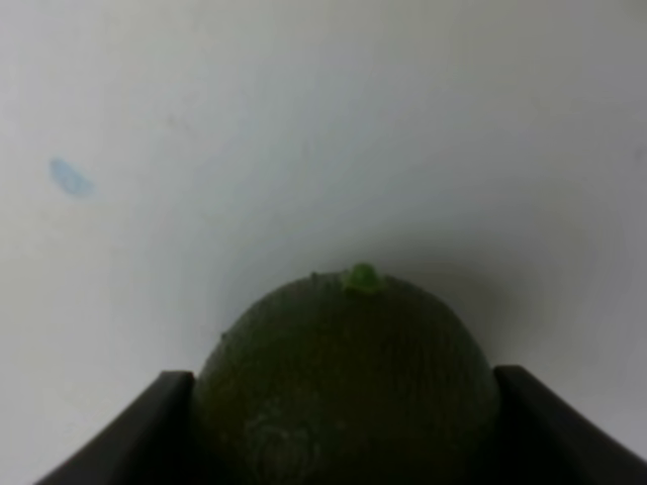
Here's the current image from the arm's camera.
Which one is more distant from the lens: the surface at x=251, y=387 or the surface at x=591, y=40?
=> the surface at x=591, y=40
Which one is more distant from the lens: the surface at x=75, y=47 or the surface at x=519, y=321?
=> the surface at x=519, y=321
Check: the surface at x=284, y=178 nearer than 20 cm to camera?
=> yes
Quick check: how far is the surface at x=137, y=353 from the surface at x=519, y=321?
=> 9.6 cm
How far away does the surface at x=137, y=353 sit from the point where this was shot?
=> 15.6 cm
